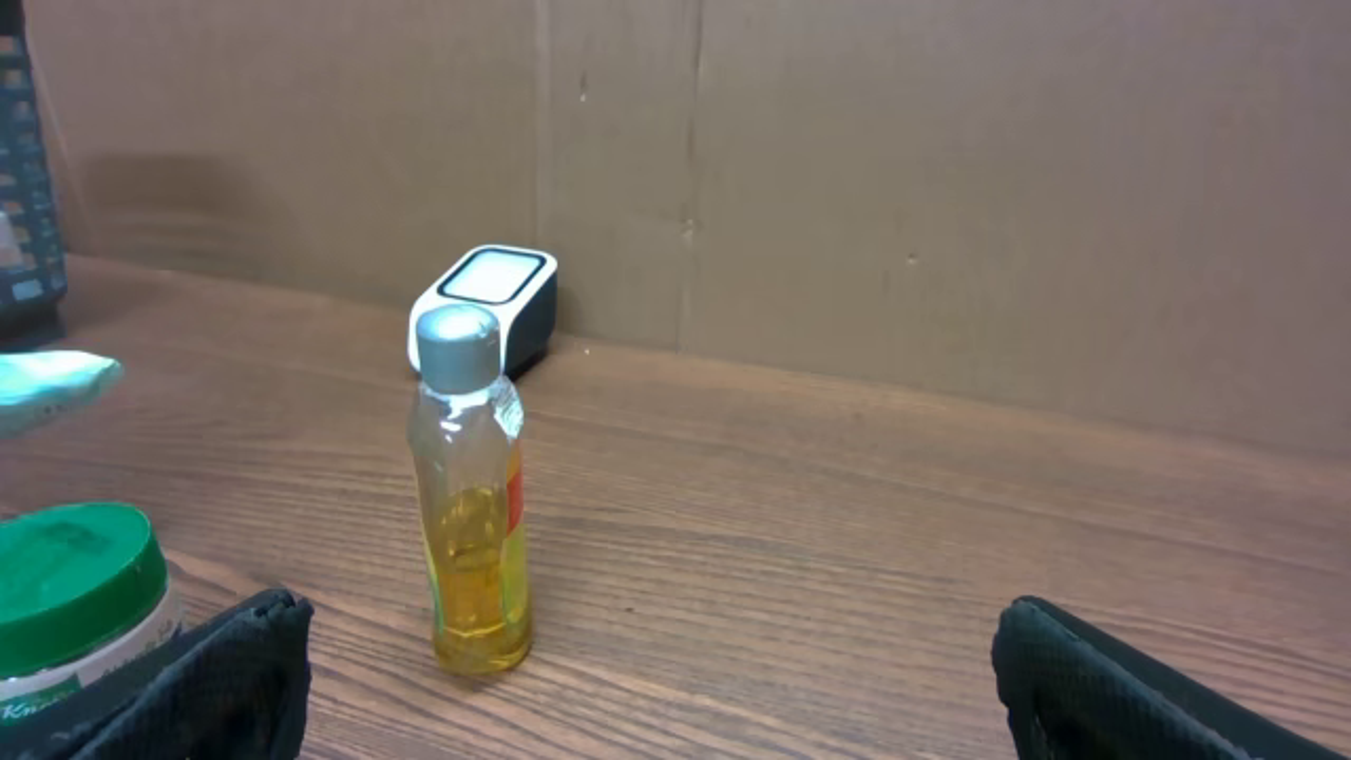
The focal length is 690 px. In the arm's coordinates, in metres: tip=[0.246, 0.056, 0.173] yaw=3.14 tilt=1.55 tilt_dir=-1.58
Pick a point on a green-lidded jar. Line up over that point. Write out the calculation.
Green-lidded jar: pixel (91, 611)
Going straight down, the gripper lands: below the image
Gap right in the image ≈ -0.189 m
Gap up in the image ≈ 0.100 m
Image right, in the arm's axes = (cos(yaw), sin(yaw)) = (cos(3.14), sin(3.14)) = (-1.000, 0.002)
Image up, in the arm's axes = (-sin(yaw), cos(yaw)) = (-0.002, -1.000)
Move = gap right × image right + gap up × image up = -0.189 × (-1.000, 0.002) + 0.100 × (-0.002, -1.000) = (0.189, -0.100) m
New position = tip + move = (0.246, 0.056) + (0.189, -0.100) = (0.435, -0.044) m
Distance to move = √(0.189² + (-0.100)²) = 0.214 m
Lined up to begin with (within 0.02 m)? 0.214 ≥ 0.02, so no
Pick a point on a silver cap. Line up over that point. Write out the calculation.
Silver cap: pixel (457, 328)
Going straight down, the gripper lands: below the image
Gap right in the image ≈ -0.078 m
Gap up in the image ≈ 0.166 m
Image right, in the arm's axes = (cos(yaw), sin(yaw)) = (cos(3.14), sin(3.14)) = (-1.000, 0.002)
Image up, in the arm's axes = (-sin(yaw), cos(yaw)) = (-0.002, -1.000)
Move = gap right × image right + gap up × image up = -0.078 × (-1.000, 0.002) + 0.166 × (-0.002, -1.000) = (0.078, -0.166) m
New position = tip + move = (0.246, 0.056) + (0.078, -0.166) = (0.324, -0.110) m
Distance to move = √(0.078² + (-0.166)²) = 0.183 m
Lined up to begin with (within 0.02 m)? 0.183 ≥ 0.02, so no
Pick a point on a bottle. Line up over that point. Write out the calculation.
Bottle: pixel (467, 419)
Going straight down, the gripper lands: below the image
Gap right in the image ≈ -0.075 m
Gap up in the image ≈ 0.160 m
Image right, in the arm's axes = (cos(yaw), sin(yaw)) = (cos(3.14), sin(3.14)) = (-1.000, 0.002)
Image up, in the arm's axes = (-sin(yaw), cos(yaw)) = (-0.002, -1.000)
Move = gap right × image right + gap up × image up = -0.075 × (-1.000, 0.002) + 0.160 × (-0.002, -1.000) = (0.075, -0.160) m
New position = tip + move = (0.246, 0.056) + (0.075, -0.160) = (0.321, -0.104) m
Distance to move = √(0.075² + (-0.160)²) = 0.177 m
Lined up to begin with (within 0.02 m)? 0.177 ≥ 0.02, so no
